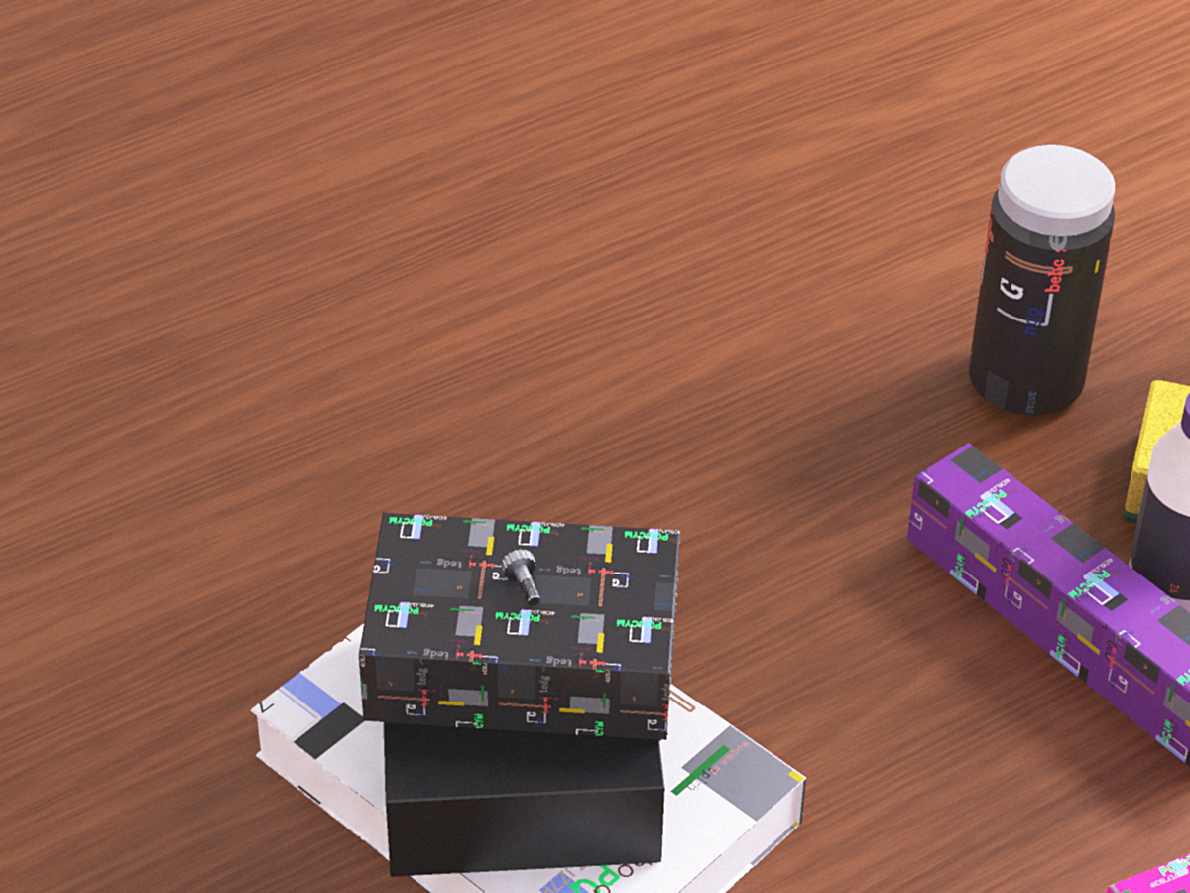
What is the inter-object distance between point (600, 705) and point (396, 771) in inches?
3.57

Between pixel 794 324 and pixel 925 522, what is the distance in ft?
0.57

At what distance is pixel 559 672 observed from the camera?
1.22 meters

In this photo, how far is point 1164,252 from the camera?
5.252 ft

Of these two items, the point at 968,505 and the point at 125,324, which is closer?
the point at 968,505

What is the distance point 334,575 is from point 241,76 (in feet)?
1.32

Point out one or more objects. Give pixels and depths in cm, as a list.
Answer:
- box (511,649): 121.9 cm

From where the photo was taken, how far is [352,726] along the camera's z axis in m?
1.31

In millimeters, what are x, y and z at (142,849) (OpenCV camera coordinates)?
(-203, 181, 1306)

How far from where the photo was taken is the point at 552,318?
5.109 feet

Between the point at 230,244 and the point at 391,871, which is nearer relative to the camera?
the point at 391,871

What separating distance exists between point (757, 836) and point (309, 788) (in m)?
0.20

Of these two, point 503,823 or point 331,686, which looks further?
point 331,686

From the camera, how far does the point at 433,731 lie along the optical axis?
4.084 feet

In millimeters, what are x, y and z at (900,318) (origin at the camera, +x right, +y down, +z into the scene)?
(164, -68, 1560)

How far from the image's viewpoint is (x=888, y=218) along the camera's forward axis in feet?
5.31

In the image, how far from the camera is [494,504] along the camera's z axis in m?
1.46

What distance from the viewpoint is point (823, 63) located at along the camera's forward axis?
1717 mm
